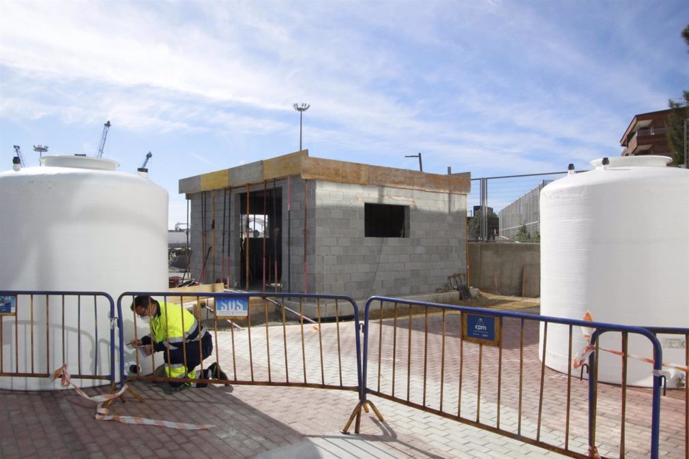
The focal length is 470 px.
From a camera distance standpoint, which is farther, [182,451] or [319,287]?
[319,287]

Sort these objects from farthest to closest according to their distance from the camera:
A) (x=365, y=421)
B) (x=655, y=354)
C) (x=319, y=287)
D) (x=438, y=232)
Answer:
1. (x=438, y=232)
2. (x=319, y=287)
3. (x=365, y=421)
4. (x=655, y=354)

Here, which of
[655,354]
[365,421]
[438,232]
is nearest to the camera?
[655,354]

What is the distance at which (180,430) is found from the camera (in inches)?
166

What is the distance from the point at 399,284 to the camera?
13117 mm

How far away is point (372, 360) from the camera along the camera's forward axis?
6.80 meters

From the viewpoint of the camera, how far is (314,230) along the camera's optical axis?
11195 millimetres

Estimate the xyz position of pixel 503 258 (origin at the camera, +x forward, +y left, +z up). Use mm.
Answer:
(16438, -5538, -1020)

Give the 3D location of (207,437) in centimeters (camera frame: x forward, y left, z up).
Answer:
(407, 118, -179)

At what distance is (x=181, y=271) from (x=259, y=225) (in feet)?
17.8

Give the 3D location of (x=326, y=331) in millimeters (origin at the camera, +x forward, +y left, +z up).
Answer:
(9156, 350, -1982)

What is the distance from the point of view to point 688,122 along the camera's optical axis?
15.6 meters

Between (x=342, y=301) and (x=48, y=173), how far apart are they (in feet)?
24.2

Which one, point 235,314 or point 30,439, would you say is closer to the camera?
point 30,439

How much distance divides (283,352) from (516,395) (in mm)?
3528

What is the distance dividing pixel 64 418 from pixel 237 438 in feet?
5.93

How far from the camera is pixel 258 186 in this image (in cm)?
1282

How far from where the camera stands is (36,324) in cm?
521

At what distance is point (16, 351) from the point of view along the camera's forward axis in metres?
5.11

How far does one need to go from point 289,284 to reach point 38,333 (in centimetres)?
676

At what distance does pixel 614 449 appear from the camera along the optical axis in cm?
398

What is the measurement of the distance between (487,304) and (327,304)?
5594mm

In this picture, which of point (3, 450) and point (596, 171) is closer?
point (3, 450)
